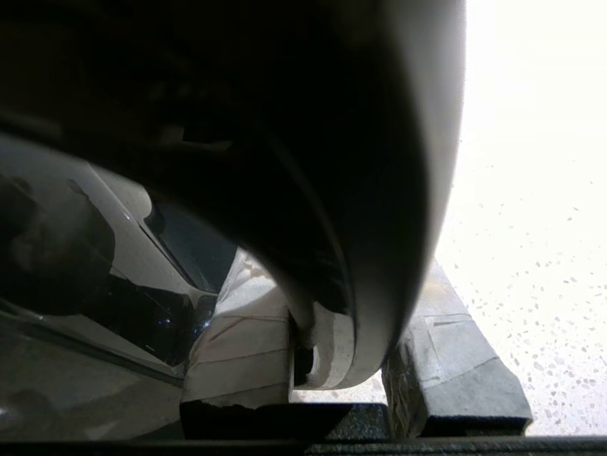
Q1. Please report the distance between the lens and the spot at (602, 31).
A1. 32 centimeters

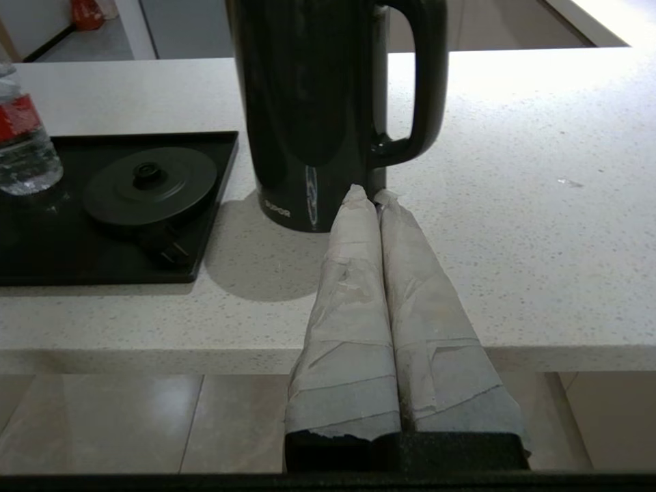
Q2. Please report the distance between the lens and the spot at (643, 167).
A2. 48 centimeters

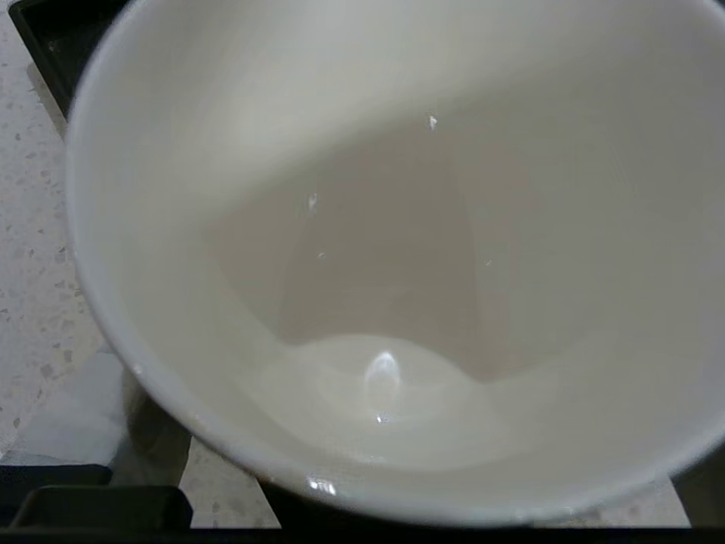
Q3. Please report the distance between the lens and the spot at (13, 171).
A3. 19 centimeters

